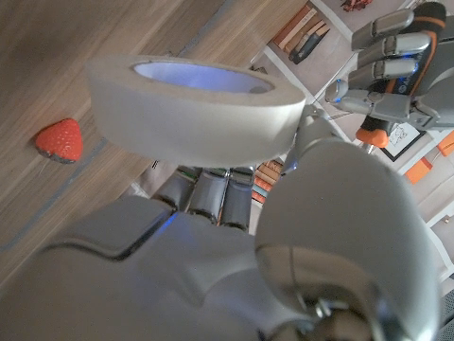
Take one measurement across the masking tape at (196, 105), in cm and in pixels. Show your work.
True size ≈ 9.0 cm
Edge pixels: (90, 95), (295, 131)
Size in the image = √((295 − 90)² + (131 − 95)²) = 208 px
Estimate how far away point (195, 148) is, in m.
0.081
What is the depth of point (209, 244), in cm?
6.7
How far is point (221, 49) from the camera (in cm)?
40.4
